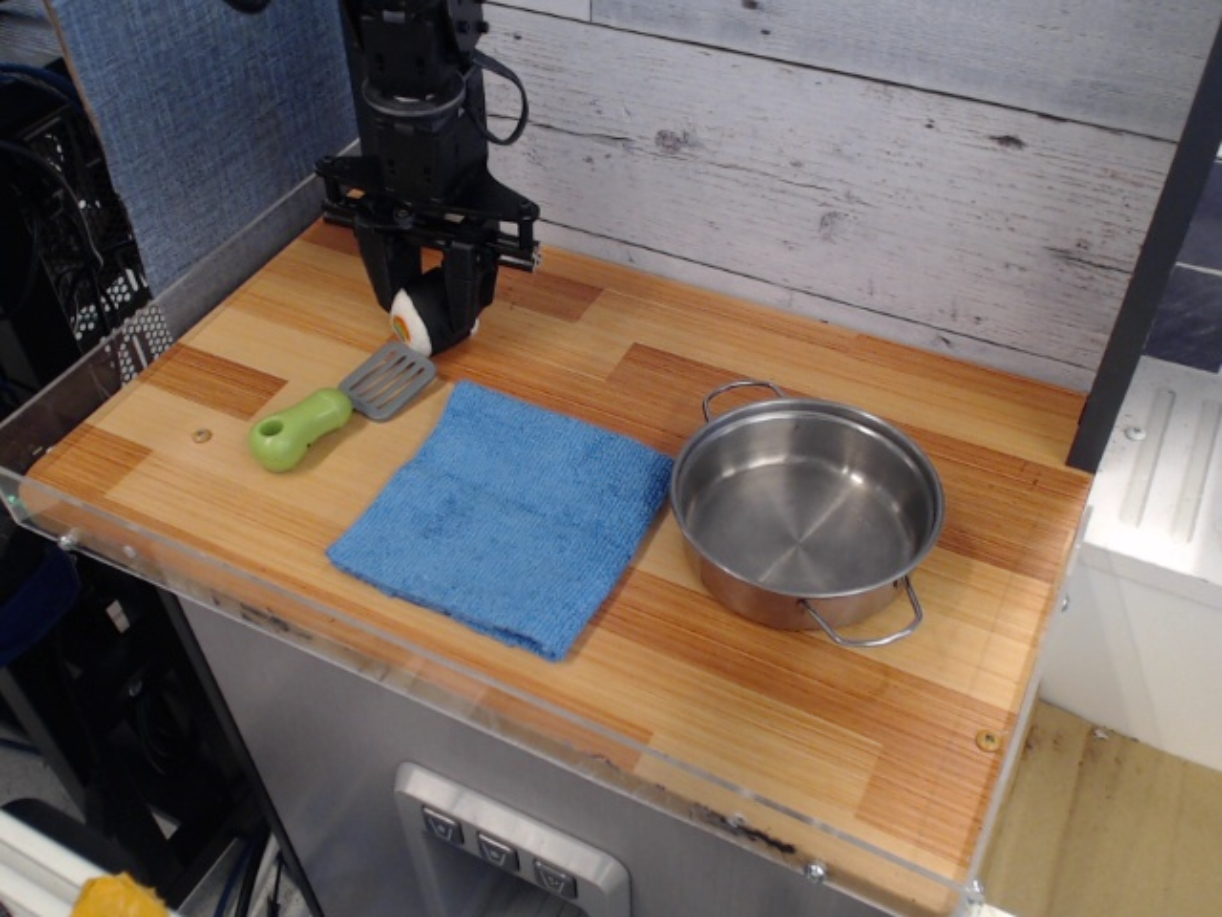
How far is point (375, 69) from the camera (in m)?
0.440
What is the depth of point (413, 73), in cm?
43.9
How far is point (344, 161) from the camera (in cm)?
50.0
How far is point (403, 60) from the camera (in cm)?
43.6
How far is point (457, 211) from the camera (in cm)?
47.6
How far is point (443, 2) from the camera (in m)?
0.419
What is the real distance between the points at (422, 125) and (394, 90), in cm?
1.6
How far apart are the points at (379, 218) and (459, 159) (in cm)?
4.6
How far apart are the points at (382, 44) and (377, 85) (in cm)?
1.7
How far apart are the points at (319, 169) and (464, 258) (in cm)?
7.5
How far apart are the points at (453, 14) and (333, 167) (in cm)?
10.2
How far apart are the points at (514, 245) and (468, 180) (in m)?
0.034
